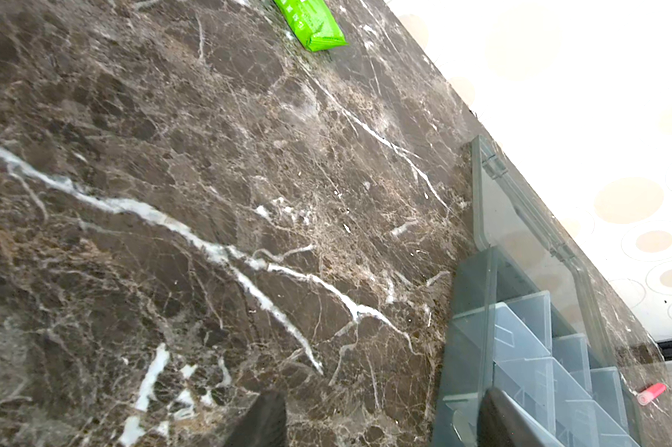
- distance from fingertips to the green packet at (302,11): 30.8 cm
